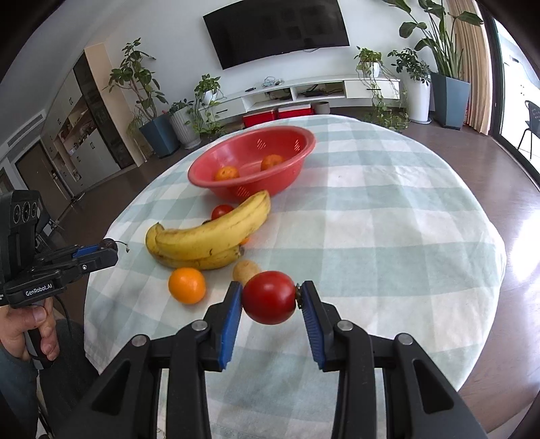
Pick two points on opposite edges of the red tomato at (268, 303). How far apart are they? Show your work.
Actual size ≈ 3.1 cm
Opposite edges: (268, 270), (268, 325)
Size in pixels = 325 - 270 = 55 px
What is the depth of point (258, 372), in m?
0.133
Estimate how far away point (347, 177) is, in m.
0.267
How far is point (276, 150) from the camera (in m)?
0.343
